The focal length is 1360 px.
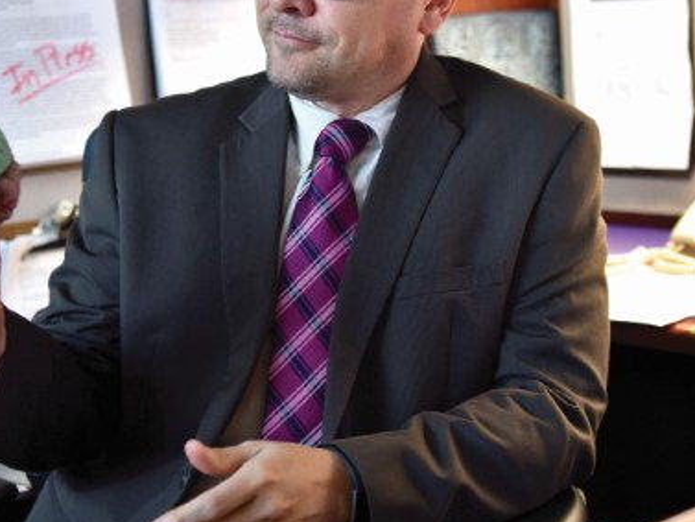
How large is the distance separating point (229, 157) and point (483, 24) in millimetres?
984

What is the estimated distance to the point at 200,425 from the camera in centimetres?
140

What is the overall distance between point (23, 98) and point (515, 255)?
2.92ft

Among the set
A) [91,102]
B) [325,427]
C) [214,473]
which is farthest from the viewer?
[91,102]

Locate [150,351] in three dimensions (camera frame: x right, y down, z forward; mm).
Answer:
(-205, 94, 1429)

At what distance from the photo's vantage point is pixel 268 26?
4.72 ft

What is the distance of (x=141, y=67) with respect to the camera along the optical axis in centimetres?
215

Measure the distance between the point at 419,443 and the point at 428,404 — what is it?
17 cm

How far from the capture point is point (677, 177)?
89.9 inches

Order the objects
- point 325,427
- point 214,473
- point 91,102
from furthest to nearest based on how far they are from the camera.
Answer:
point 91,102, point 325,427, point 214,473

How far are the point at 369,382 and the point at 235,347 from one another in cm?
14

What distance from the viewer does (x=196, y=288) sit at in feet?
4.69

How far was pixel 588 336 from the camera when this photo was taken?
1.44m

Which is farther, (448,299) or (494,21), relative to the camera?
(494,21)

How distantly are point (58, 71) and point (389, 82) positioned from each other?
2.33 ft

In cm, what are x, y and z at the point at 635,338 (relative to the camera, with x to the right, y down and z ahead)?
(37, 10, 173)

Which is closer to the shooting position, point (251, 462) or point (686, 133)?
point (251, 462)

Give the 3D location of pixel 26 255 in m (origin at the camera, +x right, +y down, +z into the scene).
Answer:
(-0.47, -0.01, 2.03)

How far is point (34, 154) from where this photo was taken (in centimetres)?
202

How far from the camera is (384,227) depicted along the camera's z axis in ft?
4.66

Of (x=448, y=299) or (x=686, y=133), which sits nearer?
(x=448, y=299)

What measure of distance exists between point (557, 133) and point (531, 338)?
0.75ft

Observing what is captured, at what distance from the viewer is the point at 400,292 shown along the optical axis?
4.63 feet
